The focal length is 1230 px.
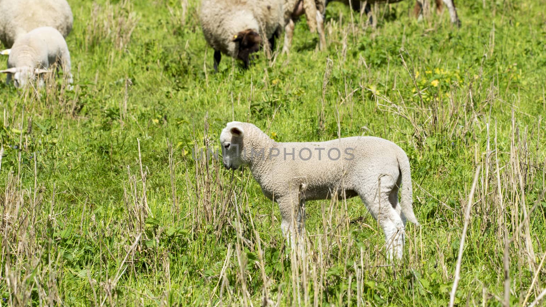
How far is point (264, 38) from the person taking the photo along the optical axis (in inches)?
606

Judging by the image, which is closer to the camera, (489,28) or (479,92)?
(479,92)

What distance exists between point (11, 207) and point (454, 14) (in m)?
13.2

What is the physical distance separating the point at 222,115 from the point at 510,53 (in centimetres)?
442

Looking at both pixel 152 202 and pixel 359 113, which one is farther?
pixel 359 113

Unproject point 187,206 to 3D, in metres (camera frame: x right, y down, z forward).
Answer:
(-0.58, 0.36, 8.41)

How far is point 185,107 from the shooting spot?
13.1m

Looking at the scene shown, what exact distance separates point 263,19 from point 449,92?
620 centimetres

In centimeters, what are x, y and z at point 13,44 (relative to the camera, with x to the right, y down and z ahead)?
(-344, -144, 1625)

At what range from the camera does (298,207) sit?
21.5 feet

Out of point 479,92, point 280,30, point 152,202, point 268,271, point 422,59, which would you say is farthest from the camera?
point 280,30

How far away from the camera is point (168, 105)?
1313 cm

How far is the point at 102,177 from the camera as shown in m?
10.1

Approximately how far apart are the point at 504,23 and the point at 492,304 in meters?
13.2

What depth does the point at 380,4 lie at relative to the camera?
22265mm

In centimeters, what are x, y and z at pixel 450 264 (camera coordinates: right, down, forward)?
(100, 62, 690)

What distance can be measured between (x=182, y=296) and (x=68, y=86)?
24.2 feet

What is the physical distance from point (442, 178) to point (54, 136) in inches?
154

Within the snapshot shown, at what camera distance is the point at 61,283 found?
6.59 metres

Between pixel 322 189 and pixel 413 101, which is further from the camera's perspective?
pixel 413 101

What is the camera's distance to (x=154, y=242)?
7.08 metres

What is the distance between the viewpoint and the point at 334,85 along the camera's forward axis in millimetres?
12976

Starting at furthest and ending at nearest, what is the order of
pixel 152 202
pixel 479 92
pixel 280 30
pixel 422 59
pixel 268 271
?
pixel 280 30
pixel 422 59
pixel 479 92
pixel 152 202
pixel 268 271
